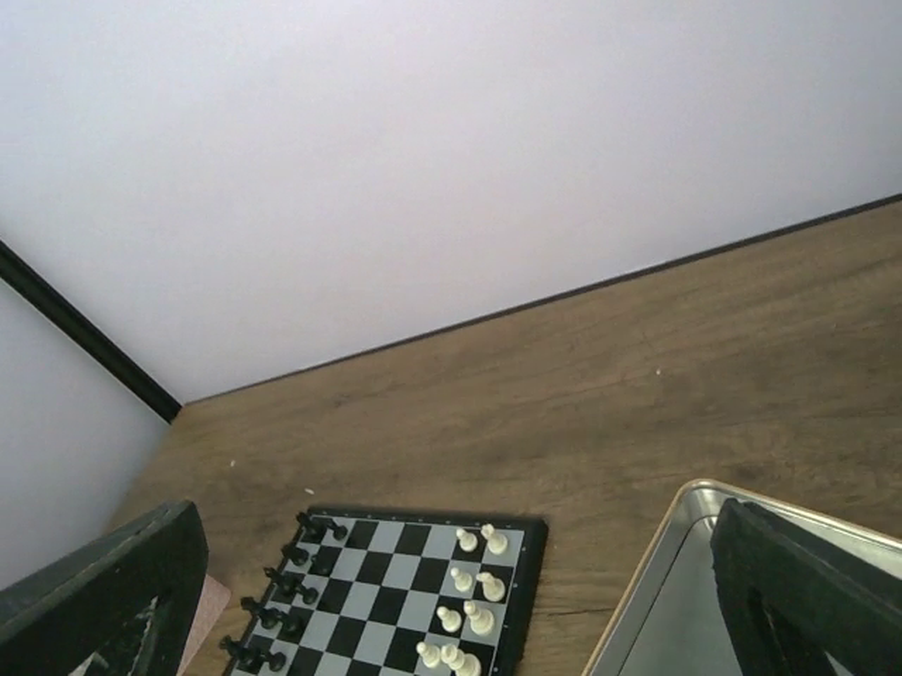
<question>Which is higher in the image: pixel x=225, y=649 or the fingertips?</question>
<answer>the fingertips</answer>
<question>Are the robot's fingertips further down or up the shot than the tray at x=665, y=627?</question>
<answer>up</answer>
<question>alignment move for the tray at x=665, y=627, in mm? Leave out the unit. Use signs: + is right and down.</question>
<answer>[+151, +281]</answer>
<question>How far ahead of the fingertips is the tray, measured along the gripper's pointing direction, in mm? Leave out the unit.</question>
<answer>195</answer>
